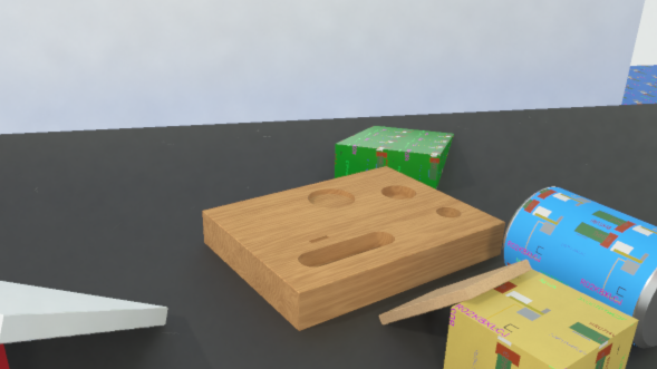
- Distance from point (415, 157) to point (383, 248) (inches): 7.4in
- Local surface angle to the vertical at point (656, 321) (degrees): 0 degrees
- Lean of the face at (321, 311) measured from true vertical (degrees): 0 degrees
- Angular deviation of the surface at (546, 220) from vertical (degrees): 46 degrees
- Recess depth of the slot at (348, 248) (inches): 0.6in
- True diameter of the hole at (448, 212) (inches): 0.8in
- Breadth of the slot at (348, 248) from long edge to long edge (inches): 0.9in
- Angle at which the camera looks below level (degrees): 22 degrees
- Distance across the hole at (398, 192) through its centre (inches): 1.2in
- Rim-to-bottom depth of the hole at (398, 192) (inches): 0.4in
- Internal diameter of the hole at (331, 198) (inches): 1.6in
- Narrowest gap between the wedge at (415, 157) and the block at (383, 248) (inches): 0.7in
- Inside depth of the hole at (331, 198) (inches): 0.2in
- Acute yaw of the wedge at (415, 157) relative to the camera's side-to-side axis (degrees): 74 degrees
